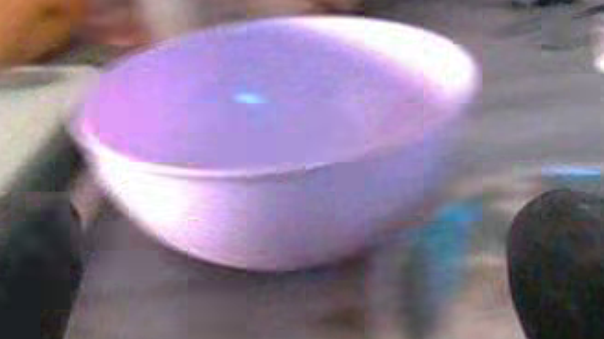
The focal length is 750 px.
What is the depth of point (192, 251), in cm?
24.3
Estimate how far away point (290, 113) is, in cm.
31.7
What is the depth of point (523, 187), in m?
0.25
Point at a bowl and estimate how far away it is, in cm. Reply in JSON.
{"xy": [186, 135], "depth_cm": 30.7}
